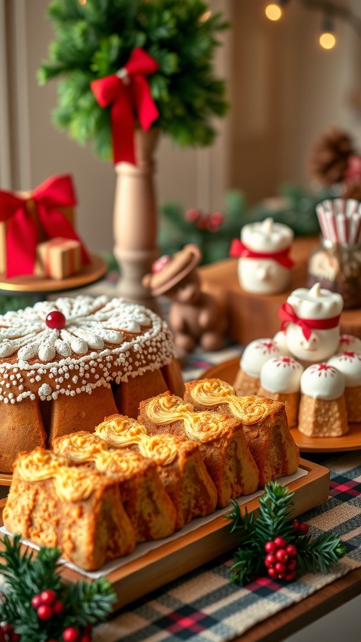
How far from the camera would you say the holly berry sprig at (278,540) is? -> Its depth is about 104.4 cm.
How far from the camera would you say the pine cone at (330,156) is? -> Its depth is about 179.6 cm.
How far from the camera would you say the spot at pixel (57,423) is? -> Its depth is about 113.8 cm.
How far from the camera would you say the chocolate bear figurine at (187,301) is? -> Its depth is about 142.2 cm.
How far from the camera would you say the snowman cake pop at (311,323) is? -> Its depth is about 122.6 cm.
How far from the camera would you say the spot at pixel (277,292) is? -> Its depth is about 144.6 cm.
